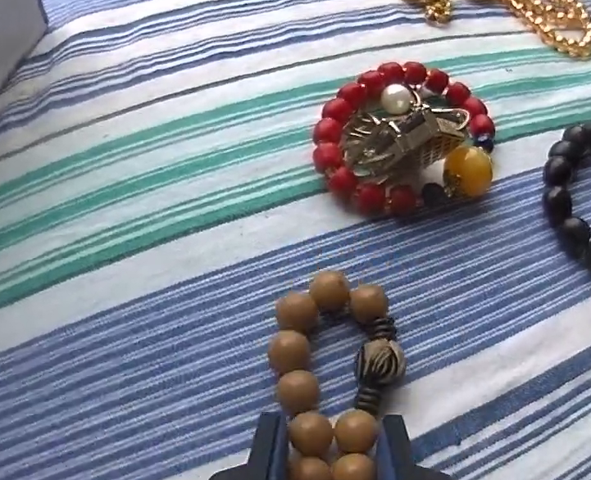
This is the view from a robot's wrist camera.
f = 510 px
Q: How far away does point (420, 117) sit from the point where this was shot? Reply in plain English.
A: Somewhere near 144 mm.
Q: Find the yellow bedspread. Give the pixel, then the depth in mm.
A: This image doesn't seem to have a yellow bedspread in it.
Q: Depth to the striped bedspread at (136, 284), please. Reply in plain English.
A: The striped bedspread at (136, 284) sits about 145 mm away.
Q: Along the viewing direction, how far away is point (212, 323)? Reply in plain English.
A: 140 mm.
